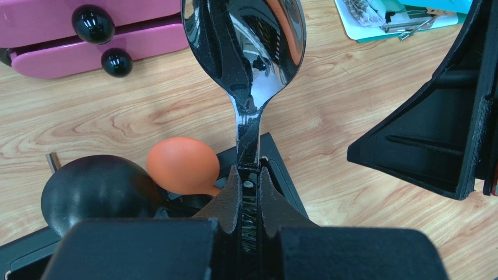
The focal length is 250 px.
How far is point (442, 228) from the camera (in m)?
0.351
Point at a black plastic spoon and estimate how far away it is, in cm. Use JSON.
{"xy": [97, 189], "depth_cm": 12.6}
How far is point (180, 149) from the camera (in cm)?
14.0
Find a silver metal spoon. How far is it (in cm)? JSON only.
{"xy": [245, 41], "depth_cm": 11.7}
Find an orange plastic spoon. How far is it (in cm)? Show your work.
Position in the image: (183, 166)
Opposite edges: (146, 164), (219, 167)
Span in pixels = sqrt((219 - 146)**2 + (167 - 164)**2) = 73 px
Real span ~ 4.2 cm
Depth = focal length * real span / span in pixels = 250 * 4.2 / 73 = 14.4 cm
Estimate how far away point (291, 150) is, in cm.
32.6
